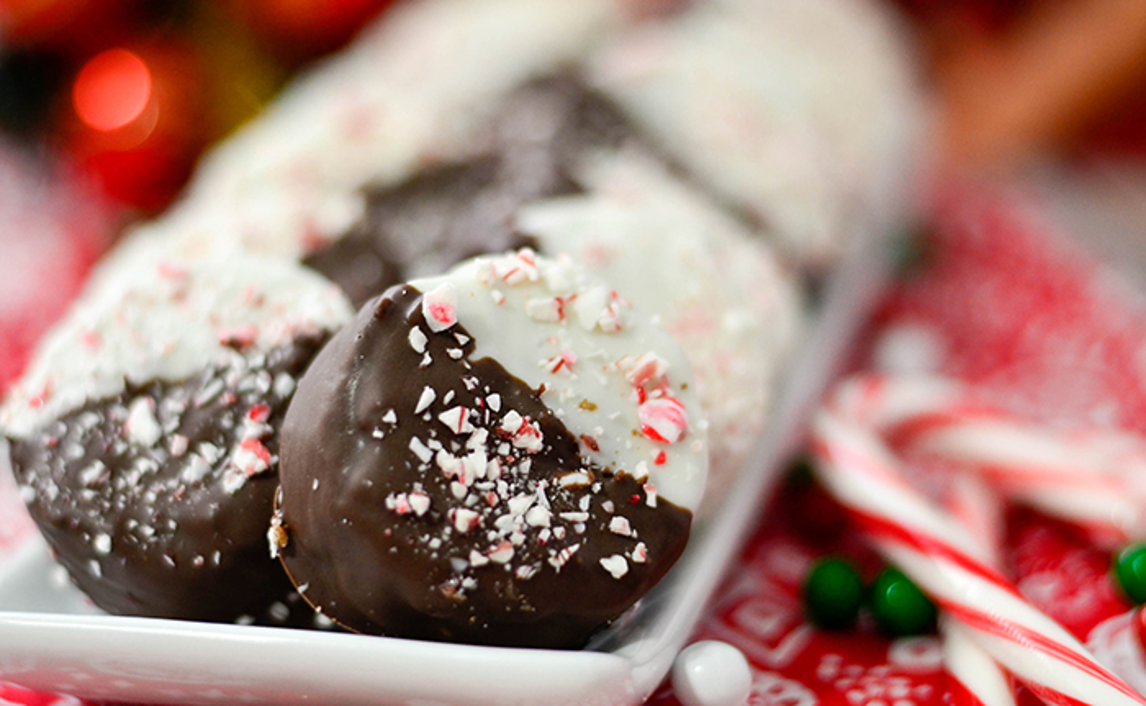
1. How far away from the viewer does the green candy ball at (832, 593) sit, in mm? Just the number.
171
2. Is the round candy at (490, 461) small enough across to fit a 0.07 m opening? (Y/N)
Y
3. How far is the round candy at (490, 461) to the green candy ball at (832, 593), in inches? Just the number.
2
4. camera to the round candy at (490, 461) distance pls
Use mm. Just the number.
143
